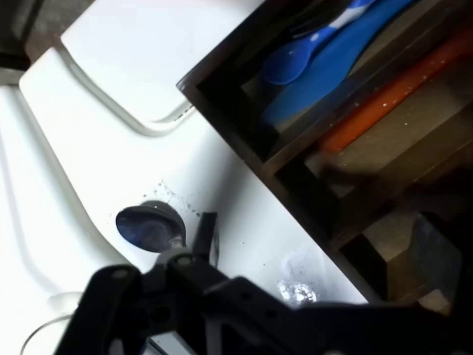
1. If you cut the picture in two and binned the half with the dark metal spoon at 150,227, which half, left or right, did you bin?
Left
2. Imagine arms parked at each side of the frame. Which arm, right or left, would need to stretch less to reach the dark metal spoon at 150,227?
Left
